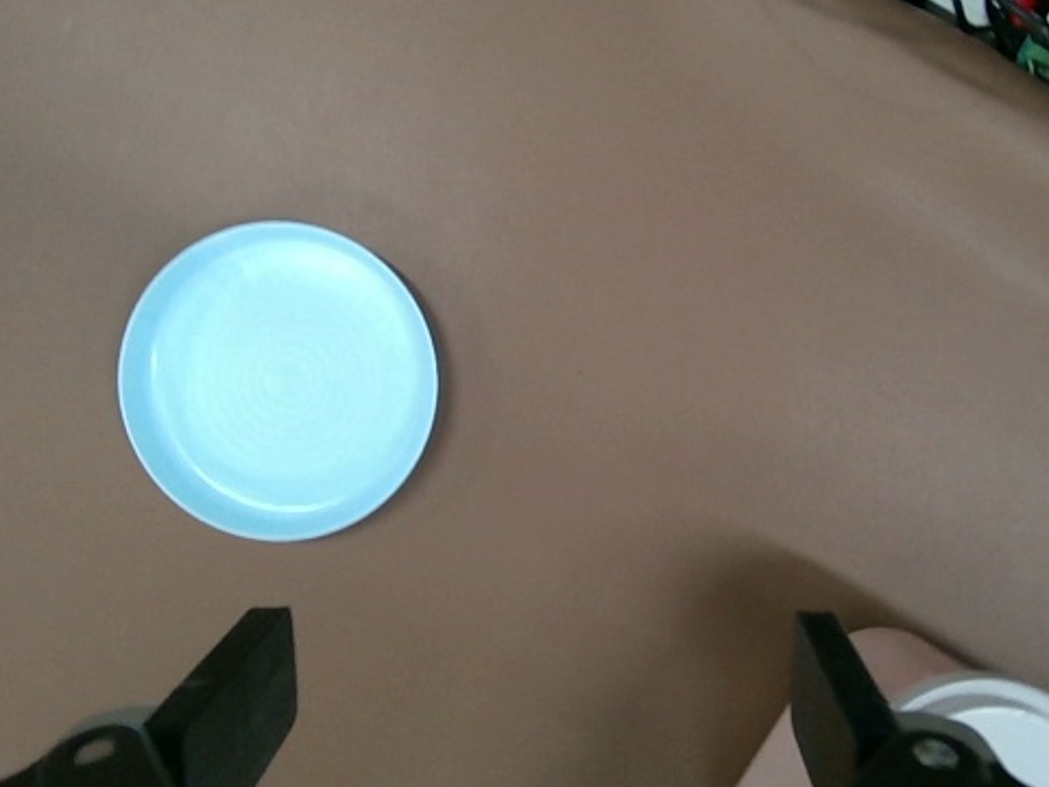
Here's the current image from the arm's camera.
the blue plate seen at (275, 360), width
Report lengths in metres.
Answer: 0.185 metres.
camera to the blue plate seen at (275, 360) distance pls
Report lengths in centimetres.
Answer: 50.2 centimetres.
